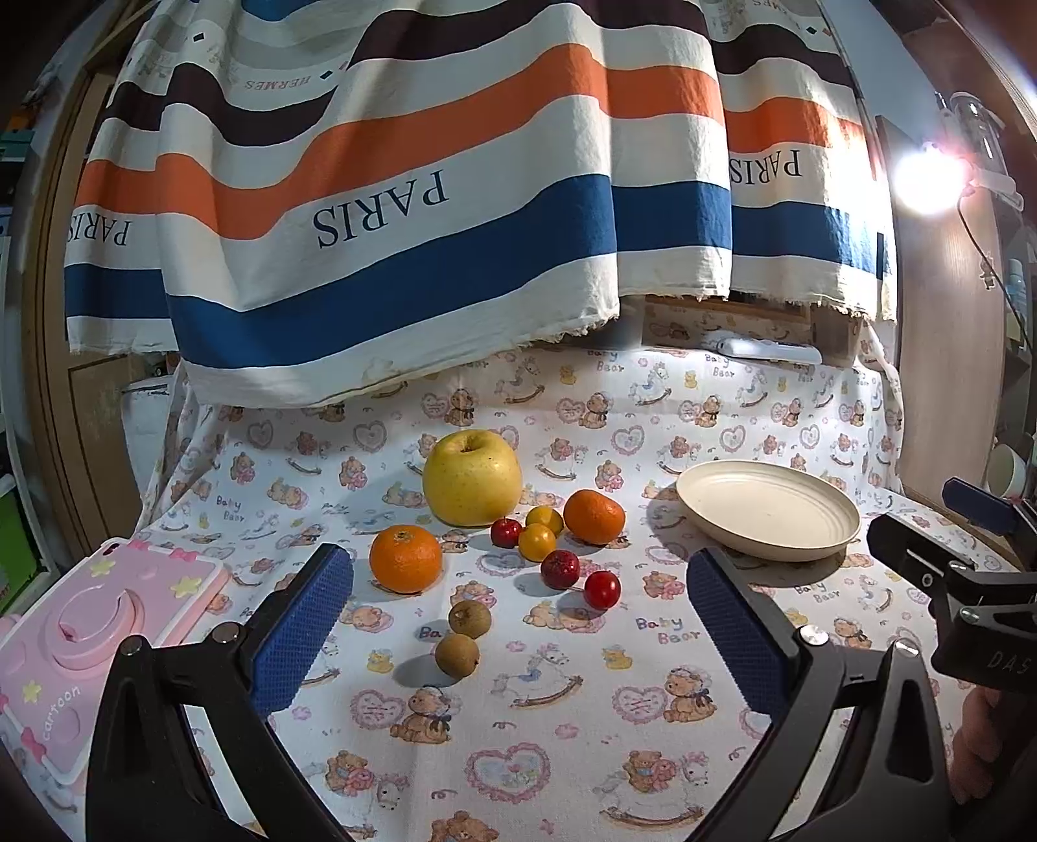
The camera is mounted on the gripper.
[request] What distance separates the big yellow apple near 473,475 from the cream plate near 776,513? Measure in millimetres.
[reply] That's roughly 292 millimetres.
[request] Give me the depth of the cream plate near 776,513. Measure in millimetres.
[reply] Maybe 324 millimetres.
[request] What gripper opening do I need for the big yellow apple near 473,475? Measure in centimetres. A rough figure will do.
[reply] I'd say 8 centimetres.
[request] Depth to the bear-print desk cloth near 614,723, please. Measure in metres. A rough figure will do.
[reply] That's 0.15 metres.
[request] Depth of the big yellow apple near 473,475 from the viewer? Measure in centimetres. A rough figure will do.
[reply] Approximately 31 centimetres.
